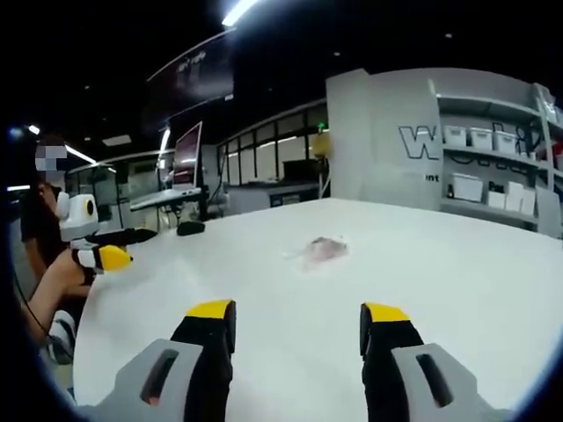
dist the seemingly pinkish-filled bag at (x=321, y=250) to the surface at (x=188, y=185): 0.529 meters
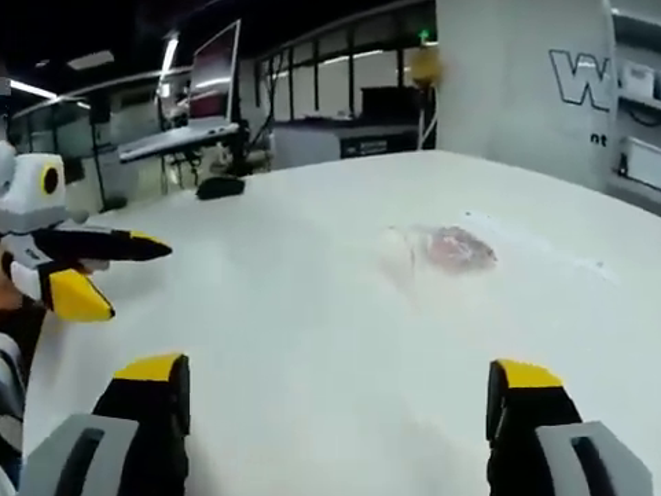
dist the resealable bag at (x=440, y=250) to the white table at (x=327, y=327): 0.180 meters
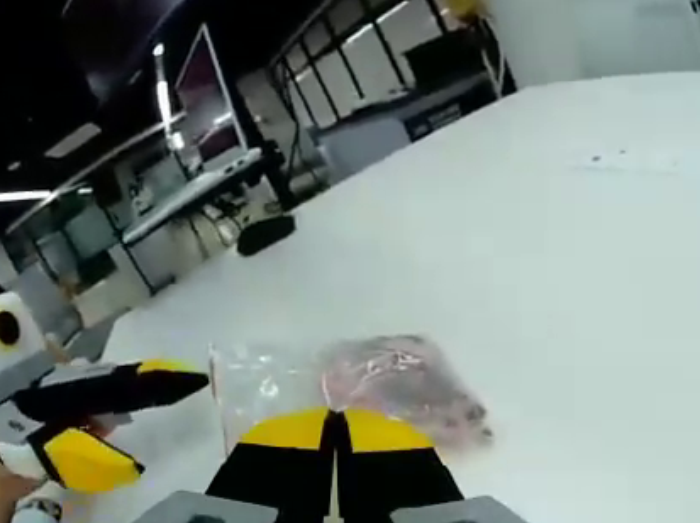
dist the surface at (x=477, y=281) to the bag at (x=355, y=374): 0.132 meters
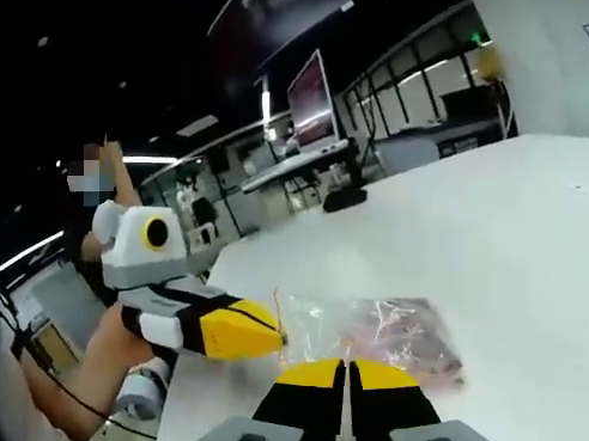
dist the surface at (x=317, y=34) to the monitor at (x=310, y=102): 0.205 meters
